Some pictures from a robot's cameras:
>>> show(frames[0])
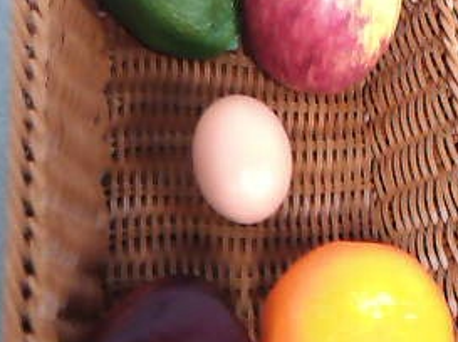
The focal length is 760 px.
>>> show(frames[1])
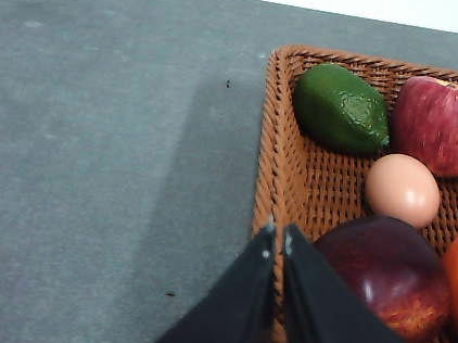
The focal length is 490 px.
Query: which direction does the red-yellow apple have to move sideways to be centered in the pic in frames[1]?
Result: Left.
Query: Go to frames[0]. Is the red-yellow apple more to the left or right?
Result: Right.
